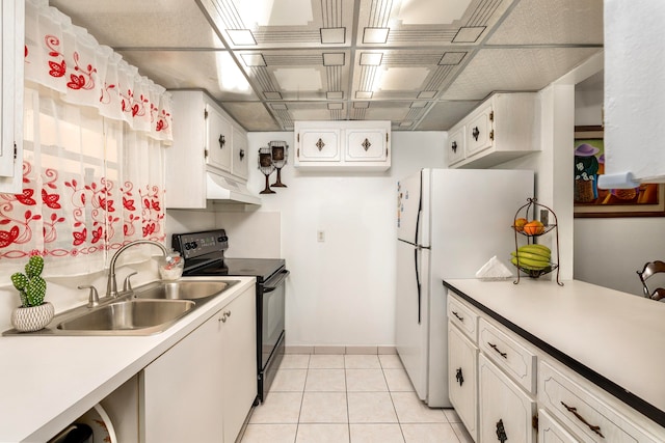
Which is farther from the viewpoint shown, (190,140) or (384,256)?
(384,256)

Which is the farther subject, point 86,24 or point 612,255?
point 612,255

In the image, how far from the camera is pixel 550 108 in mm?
2100

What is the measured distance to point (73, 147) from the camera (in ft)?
4.53

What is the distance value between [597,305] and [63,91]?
2.53 meters

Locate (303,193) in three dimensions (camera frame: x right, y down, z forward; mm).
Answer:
(-283, -278, 3205)

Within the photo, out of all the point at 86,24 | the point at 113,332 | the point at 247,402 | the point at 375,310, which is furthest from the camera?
the point at 375,310

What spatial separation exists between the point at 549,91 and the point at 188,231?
277 cm

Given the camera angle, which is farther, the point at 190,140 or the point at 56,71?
the point at 190,140

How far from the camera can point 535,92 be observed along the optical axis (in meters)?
2.21

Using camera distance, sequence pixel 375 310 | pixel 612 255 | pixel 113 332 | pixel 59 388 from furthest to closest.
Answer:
pixel 375 310 → pixel 612 255 → pixel 113 332 → pixel 59 388

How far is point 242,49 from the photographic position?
1677 mm

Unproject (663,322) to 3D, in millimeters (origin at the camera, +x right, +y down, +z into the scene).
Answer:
(1333, 406, 1305)

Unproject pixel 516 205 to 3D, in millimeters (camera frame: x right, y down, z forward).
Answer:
(1247, -105, 2189)

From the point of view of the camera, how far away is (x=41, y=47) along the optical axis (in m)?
1.21

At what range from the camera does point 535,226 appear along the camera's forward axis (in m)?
1.99

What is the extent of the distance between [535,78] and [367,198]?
1.64m

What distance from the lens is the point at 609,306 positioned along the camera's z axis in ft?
4.97

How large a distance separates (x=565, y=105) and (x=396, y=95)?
3.53 feet

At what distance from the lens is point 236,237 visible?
10.6ft

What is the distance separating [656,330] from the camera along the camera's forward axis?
47.6 inches

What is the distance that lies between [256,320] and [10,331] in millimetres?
1283

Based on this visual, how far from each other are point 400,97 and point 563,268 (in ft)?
5.22
